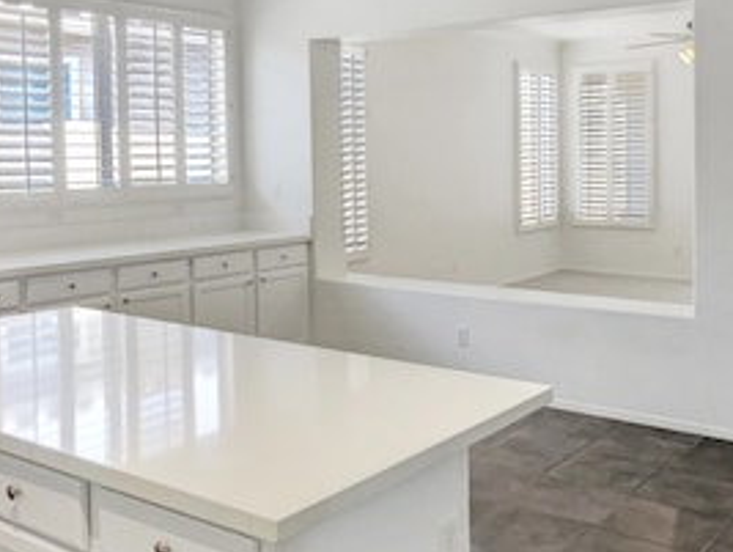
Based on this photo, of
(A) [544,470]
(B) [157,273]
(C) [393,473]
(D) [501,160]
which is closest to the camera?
(C) [393,473]

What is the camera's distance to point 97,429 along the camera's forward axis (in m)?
2.02

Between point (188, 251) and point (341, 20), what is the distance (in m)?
1.78

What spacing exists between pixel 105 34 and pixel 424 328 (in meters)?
2.55

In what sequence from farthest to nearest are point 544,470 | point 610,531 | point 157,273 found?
point 157,273, point 544,470, point 610,531

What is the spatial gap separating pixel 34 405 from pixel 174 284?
3.61 meters

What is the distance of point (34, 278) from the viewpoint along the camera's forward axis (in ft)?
16.7

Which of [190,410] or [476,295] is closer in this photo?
[190,410]

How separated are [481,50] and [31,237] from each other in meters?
5.41

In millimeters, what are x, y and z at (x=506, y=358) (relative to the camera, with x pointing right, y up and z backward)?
(838, -500, -5950)

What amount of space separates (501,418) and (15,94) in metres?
4.47

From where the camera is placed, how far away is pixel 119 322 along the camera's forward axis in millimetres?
3231

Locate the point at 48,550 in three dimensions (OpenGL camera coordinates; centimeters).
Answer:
(-64, -55, -198)

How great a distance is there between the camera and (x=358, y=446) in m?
1.84

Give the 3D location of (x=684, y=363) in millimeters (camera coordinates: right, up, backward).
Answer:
(1671, -465, -5184)

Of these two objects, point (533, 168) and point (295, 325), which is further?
point (533, 168)

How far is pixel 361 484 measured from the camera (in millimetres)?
1650

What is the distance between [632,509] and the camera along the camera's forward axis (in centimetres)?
408

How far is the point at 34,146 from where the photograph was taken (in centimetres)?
583

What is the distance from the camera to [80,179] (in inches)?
240

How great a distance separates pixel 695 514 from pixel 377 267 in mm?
4875

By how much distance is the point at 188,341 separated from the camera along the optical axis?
2.92 meters

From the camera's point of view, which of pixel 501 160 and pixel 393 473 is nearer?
pixel 393 473
